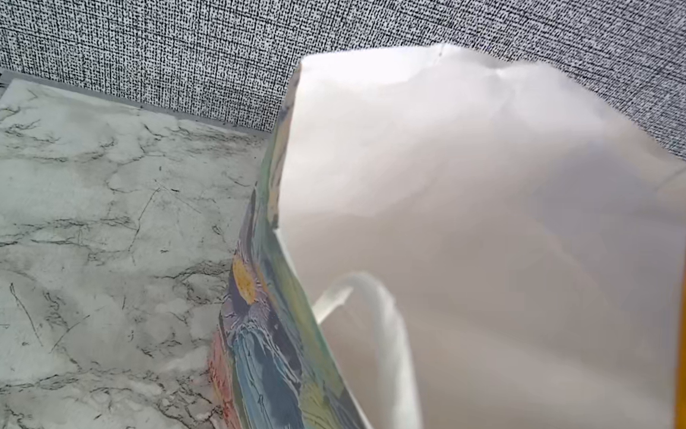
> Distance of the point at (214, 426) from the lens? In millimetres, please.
~277 millimetres
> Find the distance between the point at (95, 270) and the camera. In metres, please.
~0.306 metres
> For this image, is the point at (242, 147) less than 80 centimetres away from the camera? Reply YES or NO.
YES
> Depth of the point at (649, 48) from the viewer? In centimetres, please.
~51.5 centimetres
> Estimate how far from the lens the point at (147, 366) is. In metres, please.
~0.280 metres
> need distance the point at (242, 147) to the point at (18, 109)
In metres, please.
~0.240 metres
